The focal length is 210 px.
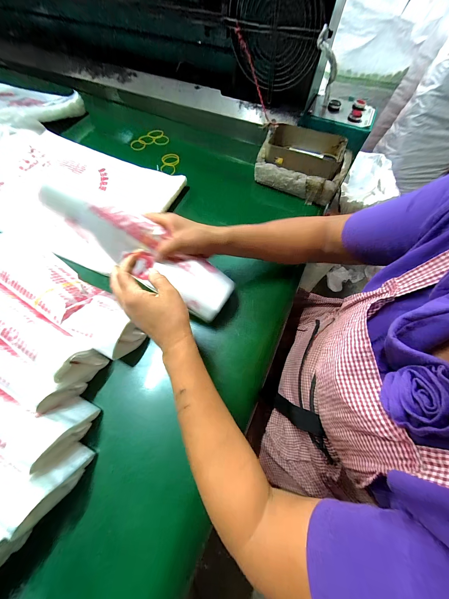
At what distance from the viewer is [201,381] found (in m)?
0.241

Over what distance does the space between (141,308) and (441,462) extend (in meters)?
0.281

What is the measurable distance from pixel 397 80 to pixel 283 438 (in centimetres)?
141.9

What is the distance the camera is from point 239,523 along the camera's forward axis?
0.595 feet

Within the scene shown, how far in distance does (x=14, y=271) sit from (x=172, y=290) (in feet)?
0.941

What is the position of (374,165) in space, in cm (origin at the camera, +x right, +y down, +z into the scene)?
(59.0, -52.8, 84.3)

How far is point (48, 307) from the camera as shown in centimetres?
32.3

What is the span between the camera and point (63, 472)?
25.3 centimetres

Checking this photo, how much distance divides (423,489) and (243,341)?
253 mm

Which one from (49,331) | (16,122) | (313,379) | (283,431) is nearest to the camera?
(49,331)

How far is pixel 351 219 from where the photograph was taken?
1.043 ft

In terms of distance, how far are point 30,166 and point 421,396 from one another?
0.818 meters

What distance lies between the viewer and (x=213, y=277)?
0.346 meters

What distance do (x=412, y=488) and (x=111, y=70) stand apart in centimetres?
100.9

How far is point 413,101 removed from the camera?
103.4 cm

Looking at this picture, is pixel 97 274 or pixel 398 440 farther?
pixel 97 274

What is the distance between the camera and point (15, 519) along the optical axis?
20.8 cm

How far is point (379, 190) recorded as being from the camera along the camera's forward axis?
82.9cm

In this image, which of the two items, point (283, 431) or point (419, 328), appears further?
point (283, 431)

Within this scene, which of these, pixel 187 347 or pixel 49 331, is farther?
pixel 49 331

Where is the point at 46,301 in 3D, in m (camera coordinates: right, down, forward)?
(-0.271, 0.003, 0.326)

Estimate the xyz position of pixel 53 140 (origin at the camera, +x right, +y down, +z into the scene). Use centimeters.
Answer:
(-43.7, -40.6, 54.8)

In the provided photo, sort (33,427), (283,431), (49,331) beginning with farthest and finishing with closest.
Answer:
(283,431) > (49,331) > (33,427)
